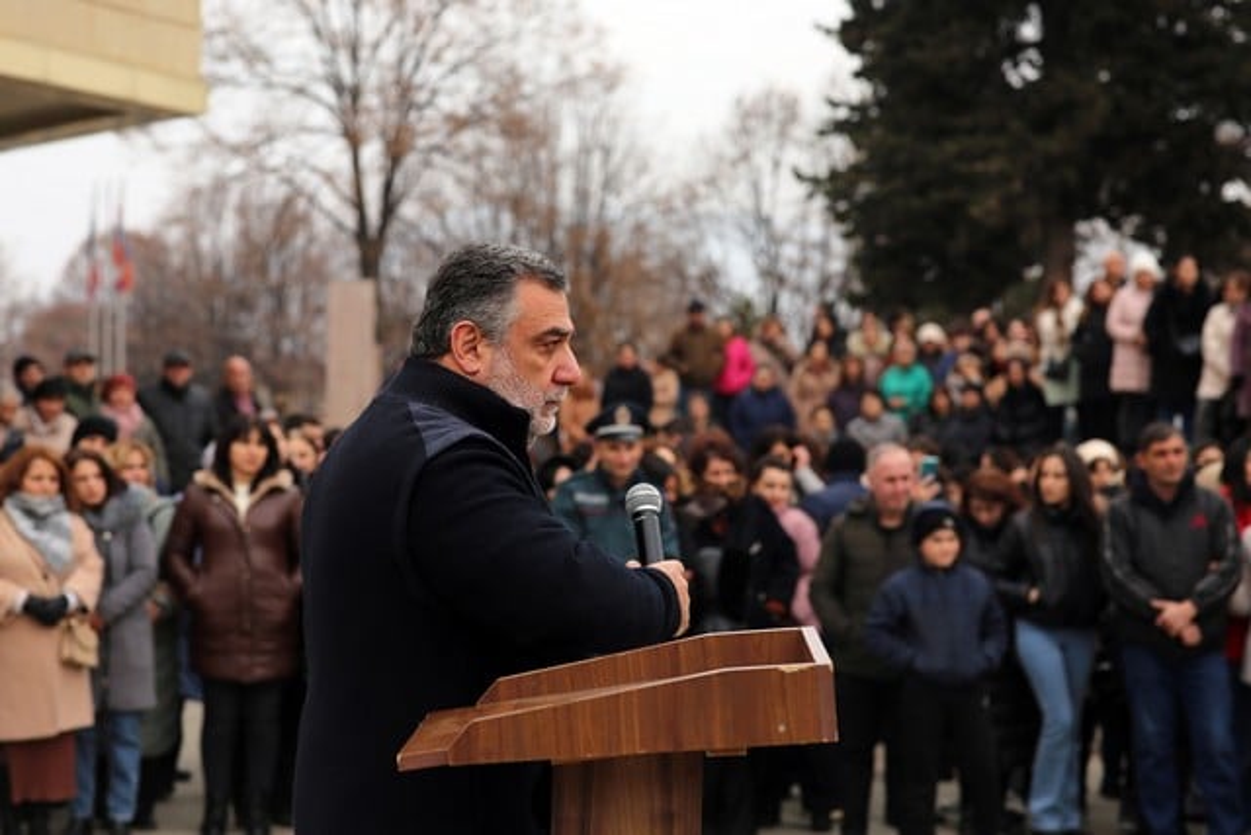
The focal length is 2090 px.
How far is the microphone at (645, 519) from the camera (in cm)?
381.8
